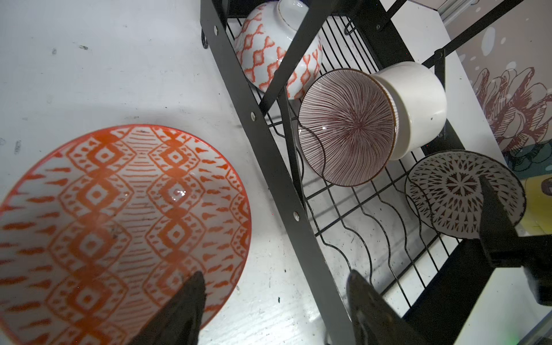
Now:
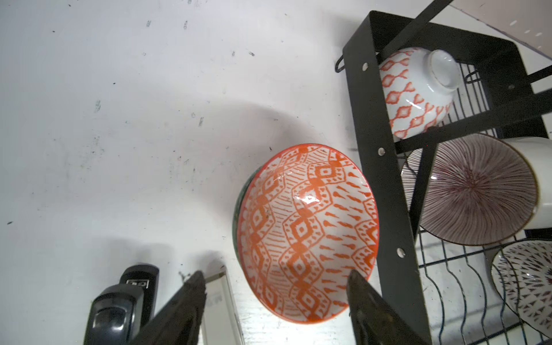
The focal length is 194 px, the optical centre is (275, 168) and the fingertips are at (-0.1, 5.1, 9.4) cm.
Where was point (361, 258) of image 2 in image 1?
[238, 242]
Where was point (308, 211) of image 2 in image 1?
[180, 209]
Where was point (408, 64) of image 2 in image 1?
[261, 19]
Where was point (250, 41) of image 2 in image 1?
[78, 33]
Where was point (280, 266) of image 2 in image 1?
[145, 290]
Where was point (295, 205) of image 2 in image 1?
[159, 208]
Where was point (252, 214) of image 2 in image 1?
[75, 242]
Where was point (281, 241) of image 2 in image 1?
[146, 259]
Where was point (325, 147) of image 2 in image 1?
[142, 125]
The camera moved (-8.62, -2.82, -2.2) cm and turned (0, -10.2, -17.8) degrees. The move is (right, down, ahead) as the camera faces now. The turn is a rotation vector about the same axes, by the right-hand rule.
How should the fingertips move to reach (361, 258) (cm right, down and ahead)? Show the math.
In image 1: (238, 242)
Lens distortion: small
Without the rotation = (238, 242) rotated by (0, 10.2, 17.8) degrees = (252, 231)
Parallax in x = 252 - 361 = -109 px
Pixels from centre = 252 - 275 = -23 px
Depth = (focal length × move right - pixels from centre × move ahead) / parallax = (194 × (-8.62) - (-23) × (-2.2)) / (-109) = (-1672.28 - 50.6) / (-109) = -1722.88 / (-109) = 15.8 cm
Right of the camera ≈ 7.1 cm
Down from the camera ≈ 6.9 cm
Offset = (right, down, depth) - fingertips = (7.1, 6.9, 15.8) - (-0.1, 5.1, 9.4) = (7.2, 1.8, 6.4) cm
Between the fingers? no
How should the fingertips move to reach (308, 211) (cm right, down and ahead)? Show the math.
In image 1: (180, 209)
Lens distortion: small
Without the rotation = (180, 209) rotated by (0, 10.2, 17.8) degrees = (212, 182)
Parallax in x = 212 - 308 = -96 px
Pixels from centre = 212 - 275 = -63 px
Depth = (focal length × move right - pixels from centre × move ahead) / parallax = (194 × (-8.62) - (-63) × (-2.2)) / (-96) = (-1672.28 - 138.6) / (-96) = -1810.88 / (-96) = 18.9 cm
Right of the camera ≈ 3.2 cm
Down from the camera ≈ 3.9 cm
Offset = (right, down, depth) - fingertips = (3.2, 3.9, 18.9) - (-0.1, 5.1, 9.4) = (3.3, -1.2, 9.5) cm
Between the fingers? no
